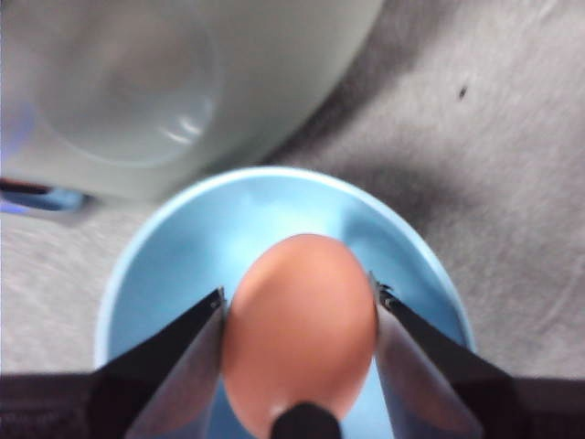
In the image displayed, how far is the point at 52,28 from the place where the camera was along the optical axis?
78 mm

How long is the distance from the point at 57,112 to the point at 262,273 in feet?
0.205

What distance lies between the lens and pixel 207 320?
0.107m

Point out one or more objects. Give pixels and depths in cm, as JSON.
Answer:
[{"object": "brown egg", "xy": [300, 326], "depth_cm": 10.2}]

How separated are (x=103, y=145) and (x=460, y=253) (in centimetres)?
13.3

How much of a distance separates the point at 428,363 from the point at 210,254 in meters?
0.104

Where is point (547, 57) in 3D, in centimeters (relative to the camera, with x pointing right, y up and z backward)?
(9.7, 6.3, -16.3)

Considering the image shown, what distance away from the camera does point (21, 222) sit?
23.4 cm

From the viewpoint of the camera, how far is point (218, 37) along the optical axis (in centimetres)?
9.7

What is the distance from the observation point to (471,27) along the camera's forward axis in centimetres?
17.2

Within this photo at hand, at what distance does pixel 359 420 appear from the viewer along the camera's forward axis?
15.0 centimetres

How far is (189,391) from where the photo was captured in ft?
0.311

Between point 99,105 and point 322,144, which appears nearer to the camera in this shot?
point 99,105

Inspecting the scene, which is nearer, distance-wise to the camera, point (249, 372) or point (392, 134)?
point (249, 372)

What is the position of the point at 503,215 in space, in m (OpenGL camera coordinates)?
(0.080, 0.001, -0.162)

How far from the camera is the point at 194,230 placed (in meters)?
0.155

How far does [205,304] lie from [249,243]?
0.060m

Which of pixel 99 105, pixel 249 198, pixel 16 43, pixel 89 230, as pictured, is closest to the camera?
pixel 16 43
